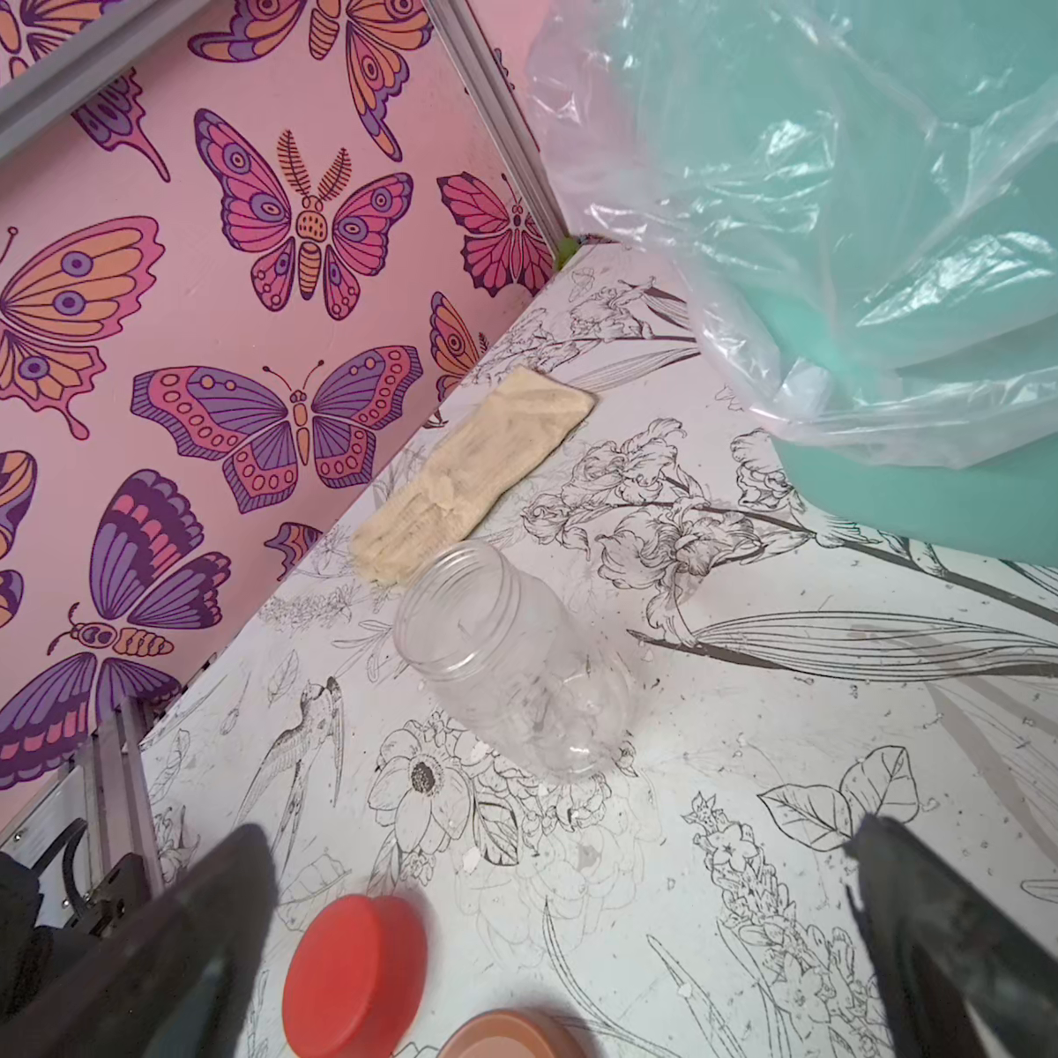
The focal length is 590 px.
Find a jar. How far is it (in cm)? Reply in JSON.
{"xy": [520, 674], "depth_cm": 26.2}
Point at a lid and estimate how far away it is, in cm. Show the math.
Position in the image: (356, 967)
Edge pixels: (286, 976), (423, 976)
Apparent size = 423 − 286 = 137 px
Physical size ≈ 7.2 cm
Distance from the camera = focal length × physical size / apparent size = 590 × 7.2 / 137 = 31.0 cm
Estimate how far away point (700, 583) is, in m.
0.36
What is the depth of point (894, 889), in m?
0.09
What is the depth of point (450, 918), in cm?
31.6
